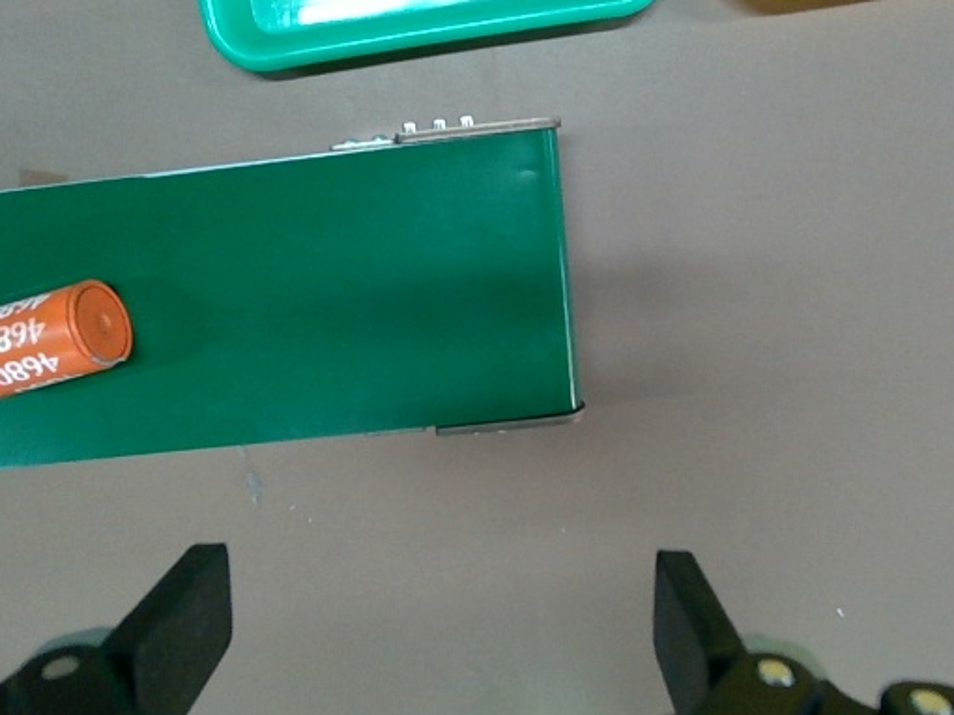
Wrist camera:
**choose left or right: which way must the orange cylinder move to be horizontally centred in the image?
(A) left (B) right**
B

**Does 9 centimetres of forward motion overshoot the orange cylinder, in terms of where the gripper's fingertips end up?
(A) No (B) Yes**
A

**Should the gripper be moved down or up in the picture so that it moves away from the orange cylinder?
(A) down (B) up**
A

